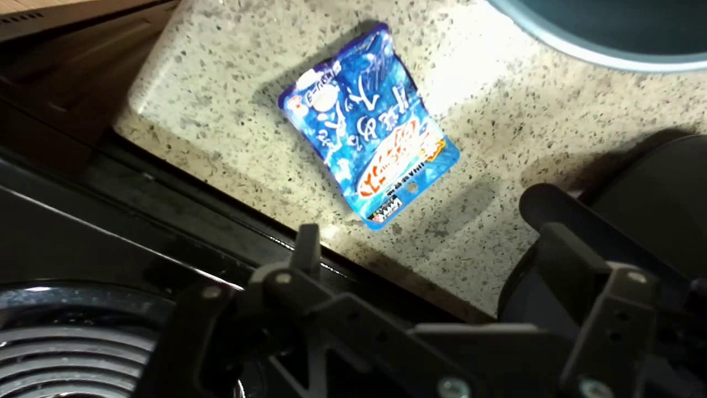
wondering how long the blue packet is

Around 0.111 m, longest side.

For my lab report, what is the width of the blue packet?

Something like 0.074 m.

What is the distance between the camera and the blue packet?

0.249 m.

